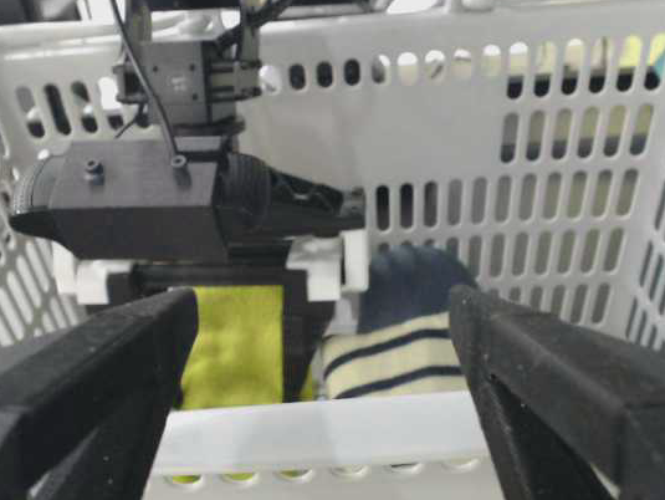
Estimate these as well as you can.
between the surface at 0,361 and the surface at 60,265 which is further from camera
The surface at 60,265
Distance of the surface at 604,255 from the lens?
48.0 cm
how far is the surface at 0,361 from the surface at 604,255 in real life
42.9 cm
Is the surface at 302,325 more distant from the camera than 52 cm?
Nope
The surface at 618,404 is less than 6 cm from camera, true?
Nope
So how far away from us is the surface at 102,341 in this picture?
11.5 cm
